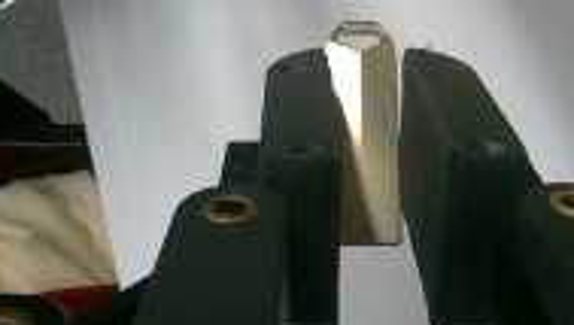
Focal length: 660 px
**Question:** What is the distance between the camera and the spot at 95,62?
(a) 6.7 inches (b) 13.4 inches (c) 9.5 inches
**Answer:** b

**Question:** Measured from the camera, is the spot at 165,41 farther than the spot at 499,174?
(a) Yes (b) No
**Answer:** a

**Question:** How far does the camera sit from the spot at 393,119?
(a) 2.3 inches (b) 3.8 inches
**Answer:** b

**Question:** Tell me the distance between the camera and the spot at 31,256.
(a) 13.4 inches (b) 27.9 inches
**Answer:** a

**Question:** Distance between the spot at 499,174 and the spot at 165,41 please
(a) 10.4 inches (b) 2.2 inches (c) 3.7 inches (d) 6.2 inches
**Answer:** a

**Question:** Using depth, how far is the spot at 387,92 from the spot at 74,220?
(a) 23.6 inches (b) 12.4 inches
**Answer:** b

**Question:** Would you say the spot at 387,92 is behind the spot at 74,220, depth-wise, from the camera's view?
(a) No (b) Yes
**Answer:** a

